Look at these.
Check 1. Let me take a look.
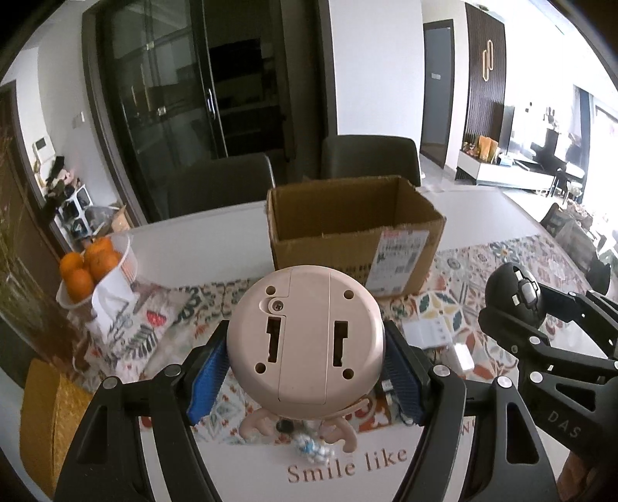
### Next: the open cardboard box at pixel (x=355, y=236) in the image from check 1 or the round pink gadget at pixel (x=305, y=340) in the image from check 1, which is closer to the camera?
the round pink gadget

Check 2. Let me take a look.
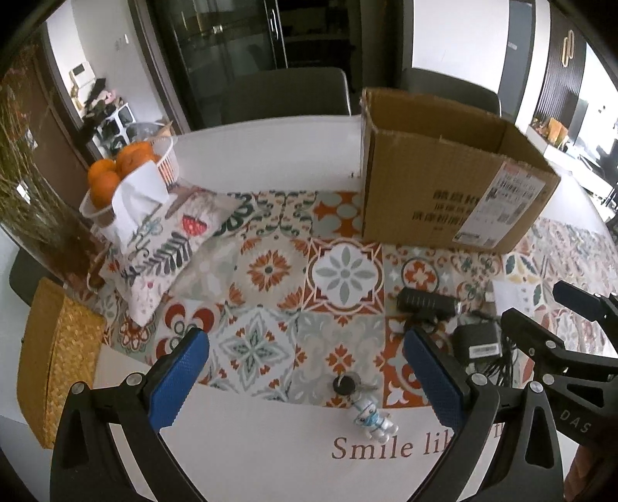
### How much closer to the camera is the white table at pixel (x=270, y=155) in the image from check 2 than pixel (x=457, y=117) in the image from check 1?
154 cm

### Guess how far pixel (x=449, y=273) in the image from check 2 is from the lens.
26 cm

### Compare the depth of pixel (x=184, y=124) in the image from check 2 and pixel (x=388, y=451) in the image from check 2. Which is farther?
pixel (x=184, y=124) in the image from check 2

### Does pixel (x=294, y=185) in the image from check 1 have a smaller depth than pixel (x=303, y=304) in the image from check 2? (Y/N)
N

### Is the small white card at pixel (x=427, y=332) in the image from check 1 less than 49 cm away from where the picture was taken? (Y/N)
Y

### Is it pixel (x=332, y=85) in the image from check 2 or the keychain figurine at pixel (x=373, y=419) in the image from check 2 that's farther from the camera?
pixel (x=332, y=85) in the image from check 2

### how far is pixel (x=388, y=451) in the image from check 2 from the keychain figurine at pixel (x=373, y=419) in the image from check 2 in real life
5 cm

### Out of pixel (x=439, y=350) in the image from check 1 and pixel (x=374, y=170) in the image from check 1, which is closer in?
pixel (x=439, y=350) in the image from check 1

